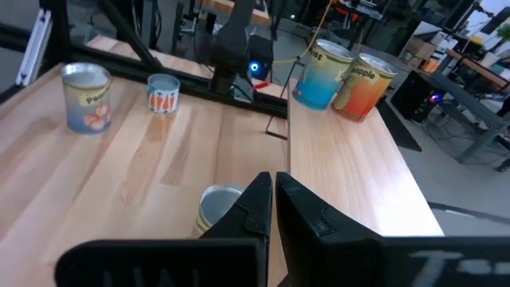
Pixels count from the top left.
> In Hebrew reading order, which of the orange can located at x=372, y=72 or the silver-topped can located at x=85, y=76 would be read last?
The silver-topped can.
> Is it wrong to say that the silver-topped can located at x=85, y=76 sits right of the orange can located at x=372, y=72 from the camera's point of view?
Yes.
